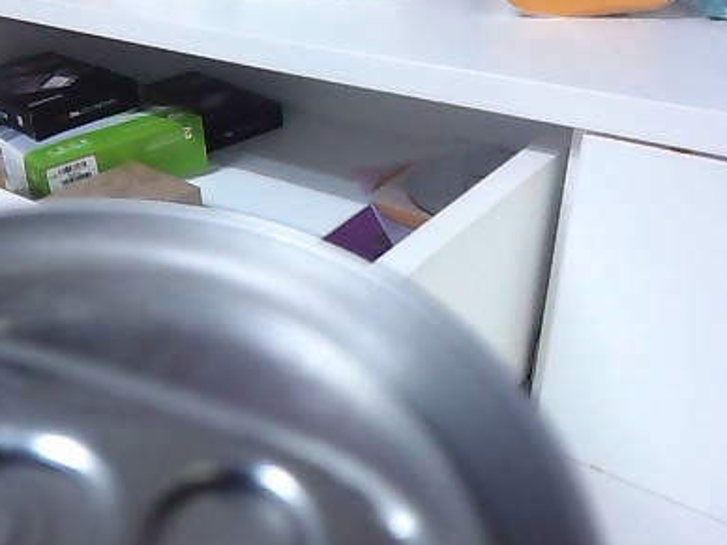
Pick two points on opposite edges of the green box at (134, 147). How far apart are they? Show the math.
Physical size ~ 13.6 cm
Edge pixels: (25, 164), (203, 138)
Size in the image = sqrt((203 - 25)**2 + (164 - 138)**2) = 180 px
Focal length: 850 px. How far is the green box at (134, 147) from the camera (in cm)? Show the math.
Distance = focal length * physical size / size in the image = 850 * 13.6 / 180 = 64.2 cm
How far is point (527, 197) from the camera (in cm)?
41.7
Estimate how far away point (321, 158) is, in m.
0.66
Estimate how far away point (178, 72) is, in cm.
71.6
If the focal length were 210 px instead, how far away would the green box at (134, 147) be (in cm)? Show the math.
Distance = focal length * physical size / size in the image = 210 * 13.6 / 180 = 15.9 cm
